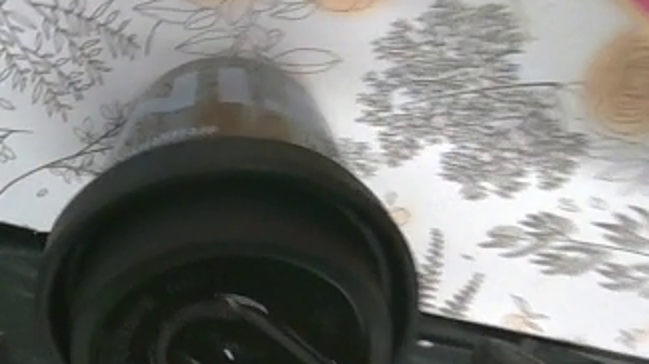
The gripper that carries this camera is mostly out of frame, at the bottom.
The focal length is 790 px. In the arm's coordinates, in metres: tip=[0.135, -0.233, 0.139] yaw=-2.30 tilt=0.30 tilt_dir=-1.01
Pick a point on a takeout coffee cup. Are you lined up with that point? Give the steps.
Takeout coffee cup: at (227, 285)
Where the gripper would land: (232, 309)
Gap right in the picture: about 0.000 m
Gap up in the picture: about 0.005 m
Picture right, in the arm's axes = (cos(yaw), sin(yaw)) = (cos(-2.30), sin(-2.30)) = (-0.666, -0.746)
Picture up, in the arm's axes = (-sin(yaw), cos(yaw)) = (0.746, -0.666)
Move = gap right * picture right + gap up * picture up = 0.000 * (-0.666, -0.746) + 0.005 * (0.746, -0.666) = (0.004, -0.003) m
Target = tip + move = (0.135, -0.233) + (0.004, -0.003) = (0.139, -0.236) m
Distance to move = sqrt(0.004^2 + (-0.003)^2) = 0.005 m
Lined up (within 0.02 m)? 0.005 < 0.02, so yes
